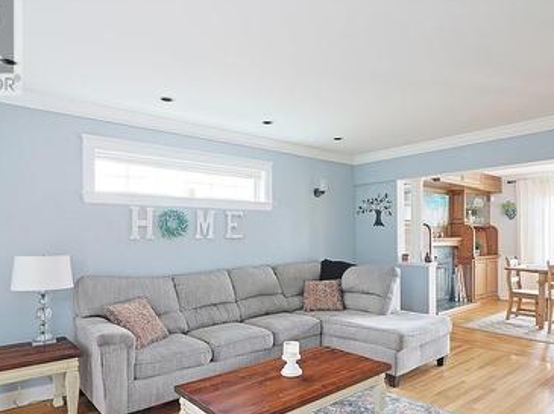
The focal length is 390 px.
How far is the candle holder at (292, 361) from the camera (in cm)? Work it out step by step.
Edges: (291, 340), (291, 377)
True size: about 23.5 cm
Size in pixels = 377 - 340 = 37 px
Distance from the camera = focal length * true size / size in pixels = 390 * 23.5 / 37 = 247.7 cm
